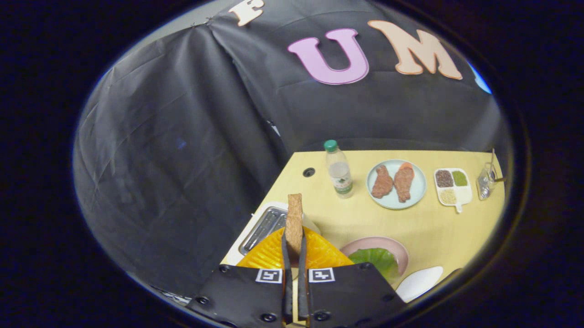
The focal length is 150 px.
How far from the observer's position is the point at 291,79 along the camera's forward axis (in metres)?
0.537

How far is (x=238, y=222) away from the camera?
779mm

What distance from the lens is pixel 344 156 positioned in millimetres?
372

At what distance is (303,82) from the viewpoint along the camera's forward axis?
53.3 centimetres

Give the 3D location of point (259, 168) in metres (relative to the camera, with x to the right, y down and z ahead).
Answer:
(-0.214, -0.007, 0.856)

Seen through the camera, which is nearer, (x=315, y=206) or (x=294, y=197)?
(x=294, y=197)

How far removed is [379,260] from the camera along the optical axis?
24.4 cm

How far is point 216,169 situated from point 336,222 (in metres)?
0.607

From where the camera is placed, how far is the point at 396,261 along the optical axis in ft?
0.738

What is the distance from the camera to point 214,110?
0.615m

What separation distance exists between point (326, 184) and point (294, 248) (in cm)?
47.0

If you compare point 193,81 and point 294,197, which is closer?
point 294,197

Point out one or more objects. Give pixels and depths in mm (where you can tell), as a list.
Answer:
- pink plate [397,248]: 252 mm
- toaster [262,225]: 304 mm
- yellow table [433,232]
- water bottle [339,171]
- white dish [419,280]
- leafy greens [376,259]: 249 mm

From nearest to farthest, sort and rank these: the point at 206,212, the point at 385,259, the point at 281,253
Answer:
1. the point at 281,253
2. the point at 385,259
3. the point at 206,212

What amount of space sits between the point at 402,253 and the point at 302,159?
2.080 ft

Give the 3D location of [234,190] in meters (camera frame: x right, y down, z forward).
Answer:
(-0.334, 0.129, 0.755)

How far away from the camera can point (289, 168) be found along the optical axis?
734mm

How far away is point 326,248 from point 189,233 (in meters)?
0.789
